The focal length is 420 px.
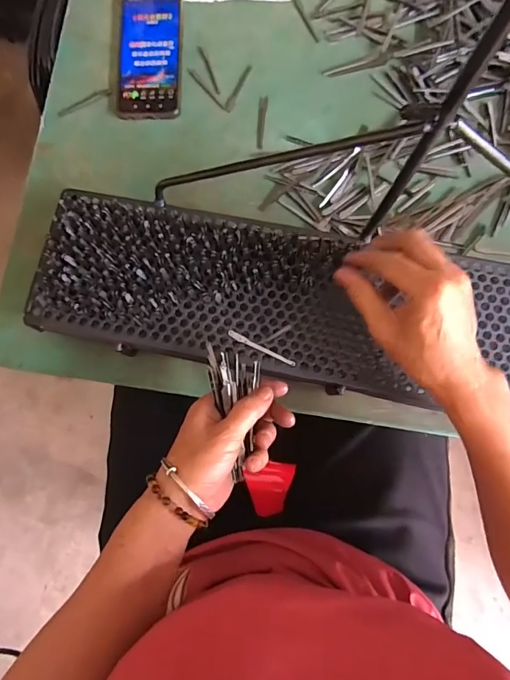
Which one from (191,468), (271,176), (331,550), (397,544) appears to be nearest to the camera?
(191,468)

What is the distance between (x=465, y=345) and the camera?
30.3 cm

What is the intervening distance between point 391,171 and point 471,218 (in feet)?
0.340

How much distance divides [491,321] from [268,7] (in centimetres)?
46.9

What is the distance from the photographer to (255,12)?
0.528 m

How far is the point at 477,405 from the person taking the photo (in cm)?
29.6

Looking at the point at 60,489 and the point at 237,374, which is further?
the point at 60,489

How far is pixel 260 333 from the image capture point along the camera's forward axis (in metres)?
0.388

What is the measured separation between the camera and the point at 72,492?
0.990 meters

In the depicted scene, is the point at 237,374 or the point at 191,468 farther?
the point at 237,374

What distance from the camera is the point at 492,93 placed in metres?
0.489

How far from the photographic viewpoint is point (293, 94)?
0.505 metres

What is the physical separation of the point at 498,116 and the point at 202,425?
0.487 metres

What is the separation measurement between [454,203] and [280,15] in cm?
32.0

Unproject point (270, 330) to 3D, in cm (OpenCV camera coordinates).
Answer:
(1.4, -0.9, 38.9)

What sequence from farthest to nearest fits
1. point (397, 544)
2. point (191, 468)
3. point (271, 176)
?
point (271, 176) > point (397, 544) > point (191, 468)

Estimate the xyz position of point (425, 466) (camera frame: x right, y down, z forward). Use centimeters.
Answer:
(19.0, 14.2, 47.5)

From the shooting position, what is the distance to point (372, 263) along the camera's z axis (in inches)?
12.83

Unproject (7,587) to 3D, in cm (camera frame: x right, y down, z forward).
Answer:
(-63.4, 63.5, 103.6)

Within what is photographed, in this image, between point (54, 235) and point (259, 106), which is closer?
point (54, 235)

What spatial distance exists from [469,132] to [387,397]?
0.213m

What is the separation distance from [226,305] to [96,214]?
15.3 centimetres

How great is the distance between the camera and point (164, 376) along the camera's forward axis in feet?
1.456
